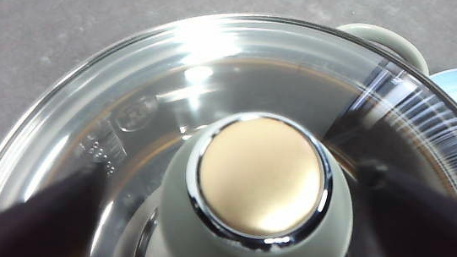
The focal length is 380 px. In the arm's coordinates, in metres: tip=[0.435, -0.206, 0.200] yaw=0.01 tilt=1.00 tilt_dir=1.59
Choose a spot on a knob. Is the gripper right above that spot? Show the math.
Knob: at (259, 184)
Spot straight below the gripper: (233, 169)
Offset right in the image ≈ 0.008 m
Offset up in the image ≈ -0.011 m
Image right, in the arm's axes = (cos(yaw), sin(yaw)) = (cos(0.01), sin(0.01)) = (1.000, 0.010)
Image up, in the arm's axes = (-sin(yaw), cos(yaw)) = (-0.010, 1.000)
Move = offset right * image right + offset up * image up = 0.008 * (1.000, 0.010) + (-0.011) * (-0.010, 1.000) = (0.008, -0.011) m
New position = tip + move = (0.435, -0.206) + (0.008, -0.011) = (0.443, -0.217) m
Distance to move = sqrt(0.008^2 + (-0.011)^2) = 0.014 m
Lined up (within 0.02 m)? 0.014 < 0.02, so yes
